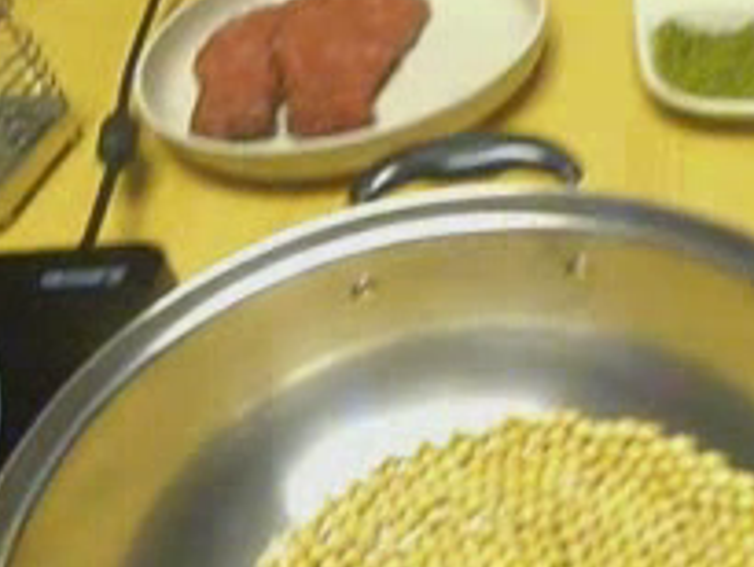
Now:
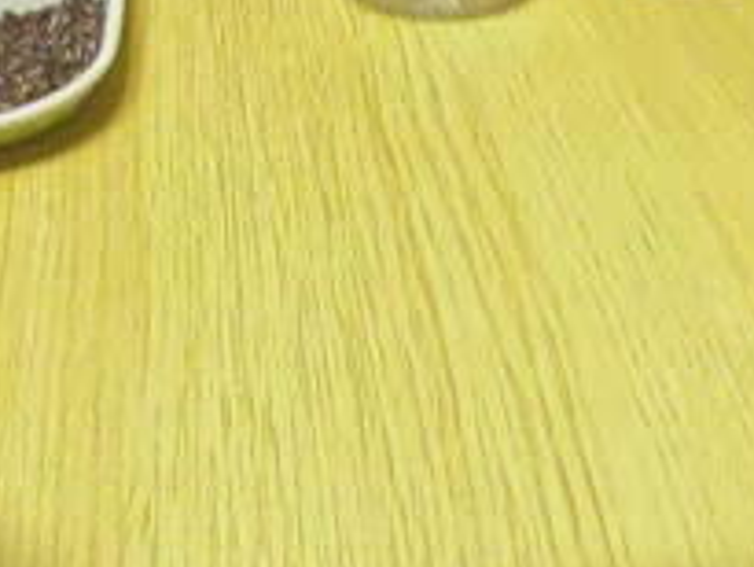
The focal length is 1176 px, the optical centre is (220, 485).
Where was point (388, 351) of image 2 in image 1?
out of view
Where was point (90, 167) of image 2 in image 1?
out of view
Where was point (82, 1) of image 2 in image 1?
out of view
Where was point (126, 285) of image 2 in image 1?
out of view
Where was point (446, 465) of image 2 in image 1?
out of view
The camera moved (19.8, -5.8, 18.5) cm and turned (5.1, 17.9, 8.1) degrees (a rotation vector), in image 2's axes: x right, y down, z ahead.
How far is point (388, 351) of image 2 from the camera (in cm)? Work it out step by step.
In image 1: out of view, so can't triangulate
Depth ≈ 23.9 cm
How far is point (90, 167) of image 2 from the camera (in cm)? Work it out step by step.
In image 1: out of view, so can't triangulate
Depth ≈ 30.2 cm
